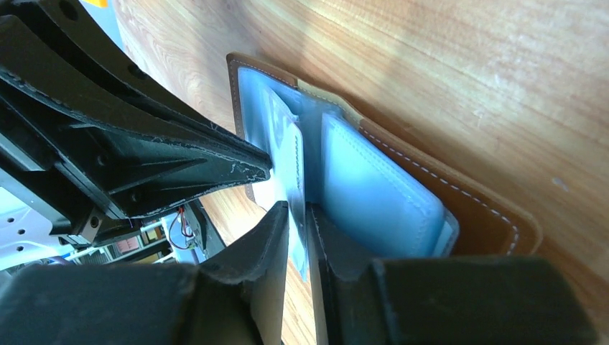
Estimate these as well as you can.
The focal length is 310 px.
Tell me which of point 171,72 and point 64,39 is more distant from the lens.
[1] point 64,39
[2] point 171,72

[2] point 171,72

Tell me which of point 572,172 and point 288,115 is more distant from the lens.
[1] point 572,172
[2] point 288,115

[2] point 288,115

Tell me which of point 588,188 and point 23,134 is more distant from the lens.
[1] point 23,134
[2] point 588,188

[1] point 23,134

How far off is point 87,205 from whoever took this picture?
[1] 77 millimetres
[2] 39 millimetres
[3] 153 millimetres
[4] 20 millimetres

[3] 153 millimetres

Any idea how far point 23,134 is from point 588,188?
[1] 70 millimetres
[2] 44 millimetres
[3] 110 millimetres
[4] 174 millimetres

[4] 174 millimetres

